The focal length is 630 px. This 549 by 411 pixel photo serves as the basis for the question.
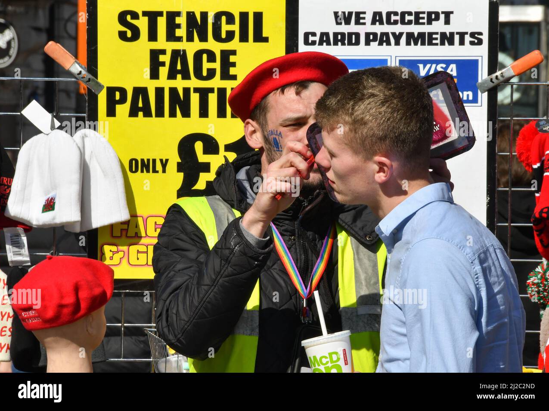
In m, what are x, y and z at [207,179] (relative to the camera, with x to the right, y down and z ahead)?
(-0.35, -0.14, 3.27)

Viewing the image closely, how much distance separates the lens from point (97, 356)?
293cm

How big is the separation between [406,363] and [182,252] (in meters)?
1.06

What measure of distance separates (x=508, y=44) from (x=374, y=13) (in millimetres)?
3889

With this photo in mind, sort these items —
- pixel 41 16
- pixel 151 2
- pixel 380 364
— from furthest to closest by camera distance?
pixel 41 16 → pixel 151 2 → pixel 380 364

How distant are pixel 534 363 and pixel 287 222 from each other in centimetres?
305

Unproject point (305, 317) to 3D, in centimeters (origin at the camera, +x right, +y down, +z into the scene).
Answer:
(11, 39, 219)

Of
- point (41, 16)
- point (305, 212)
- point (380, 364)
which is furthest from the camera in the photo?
point (41, 16)

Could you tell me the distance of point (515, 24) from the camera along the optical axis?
258 inches

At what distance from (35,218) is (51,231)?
1945 millimetres

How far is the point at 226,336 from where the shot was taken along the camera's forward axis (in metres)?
2.10

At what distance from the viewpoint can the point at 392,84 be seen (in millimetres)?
1698

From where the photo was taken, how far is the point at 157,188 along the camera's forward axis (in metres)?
3.26

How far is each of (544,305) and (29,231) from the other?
2.79 meters

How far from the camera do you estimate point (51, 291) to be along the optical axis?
2147 millimetres

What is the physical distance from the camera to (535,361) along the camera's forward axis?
4.53 meters

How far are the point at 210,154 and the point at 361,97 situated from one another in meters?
1.67

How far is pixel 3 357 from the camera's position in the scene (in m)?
3.27

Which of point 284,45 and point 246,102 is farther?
point 284,45

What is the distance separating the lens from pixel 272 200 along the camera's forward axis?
1962 mm

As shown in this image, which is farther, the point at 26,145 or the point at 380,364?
the point at 26,145

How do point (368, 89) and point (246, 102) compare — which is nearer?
point (368, 89)

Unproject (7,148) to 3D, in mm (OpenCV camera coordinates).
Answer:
(-1459, -310, 3438)
